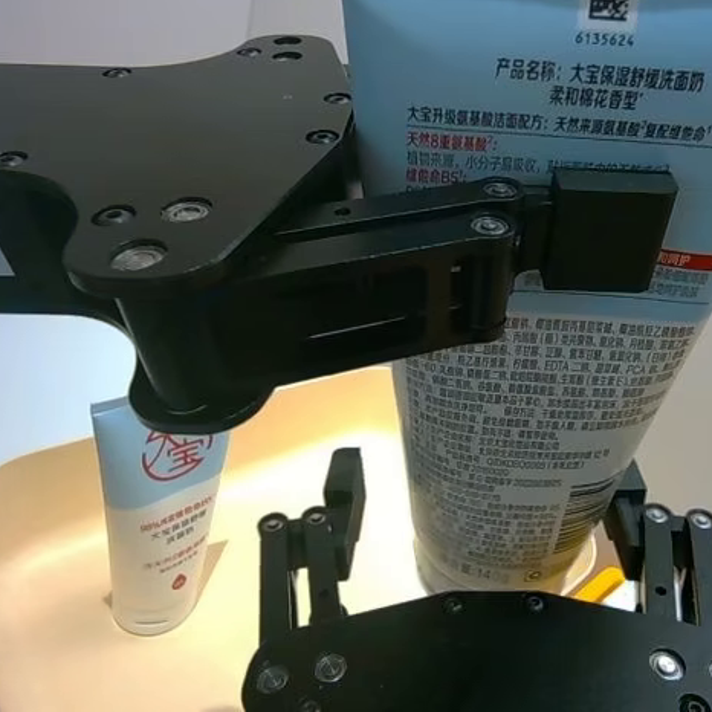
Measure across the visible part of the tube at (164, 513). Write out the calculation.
True size ≈ 5.5 cm
Endpoints: (105, 520), (213, 509)
Apparent size = √((213 - 105)² + (520 - 509)²) = 109 px
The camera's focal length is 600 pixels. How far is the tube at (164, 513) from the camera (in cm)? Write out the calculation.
Depth = focal length × true size / apparent size = 600 × 5.5 / 109 = 30.3 cm
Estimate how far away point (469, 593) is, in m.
0.12
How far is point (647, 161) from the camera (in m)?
0.08
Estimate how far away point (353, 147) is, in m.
0.10
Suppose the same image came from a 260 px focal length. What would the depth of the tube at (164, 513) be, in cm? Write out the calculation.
Depth = focal length × true size / apparent size = 260 × 5.5 / 109 = 13.1 cm
